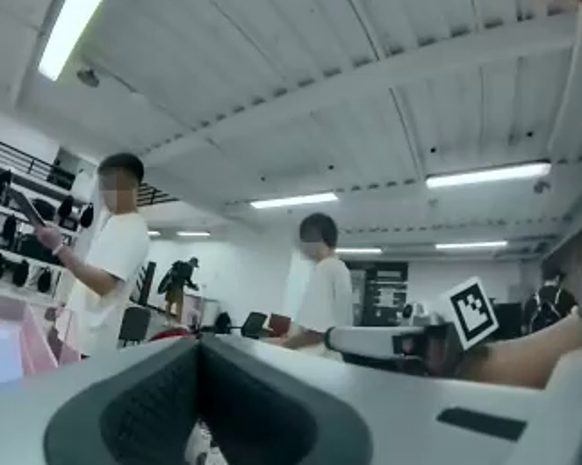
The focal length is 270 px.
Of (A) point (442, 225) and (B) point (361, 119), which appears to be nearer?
(B) point (361, 119)

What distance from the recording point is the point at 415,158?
3.012m

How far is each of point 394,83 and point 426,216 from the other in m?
3.338

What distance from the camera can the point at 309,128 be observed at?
8.841 ft

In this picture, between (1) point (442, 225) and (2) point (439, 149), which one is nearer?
(2) point (439, 149)

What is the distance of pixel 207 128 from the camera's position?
2694mm

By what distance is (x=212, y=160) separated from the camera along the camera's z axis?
3450mm

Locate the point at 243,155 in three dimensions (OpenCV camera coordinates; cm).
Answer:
(-56.3, -96.8, 328.5)

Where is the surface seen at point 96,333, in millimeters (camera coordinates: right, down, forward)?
(-789, 456, 917)

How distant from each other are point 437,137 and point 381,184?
1148mm

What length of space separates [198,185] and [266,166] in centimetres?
146.8

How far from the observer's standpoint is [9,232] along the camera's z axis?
1.715m

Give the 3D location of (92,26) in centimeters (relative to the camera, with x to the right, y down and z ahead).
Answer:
(-139.4, -161.6, 134.7)

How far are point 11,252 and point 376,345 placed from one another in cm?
314.9

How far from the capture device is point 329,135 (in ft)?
9.173

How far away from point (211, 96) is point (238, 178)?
1.756 meters

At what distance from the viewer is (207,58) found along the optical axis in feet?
5.974

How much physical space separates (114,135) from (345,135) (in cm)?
287.0

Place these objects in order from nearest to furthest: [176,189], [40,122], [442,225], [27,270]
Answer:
[27,270] < [40,122] < [176,189] < [442,225]

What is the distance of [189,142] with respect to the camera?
2886mm

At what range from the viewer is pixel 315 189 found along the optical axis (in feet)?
13.373

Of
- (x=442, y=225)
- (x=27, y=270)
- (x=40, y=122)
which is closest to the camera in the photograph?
(x=27, y=270)

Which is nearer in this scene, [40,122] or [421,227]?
[40,122]
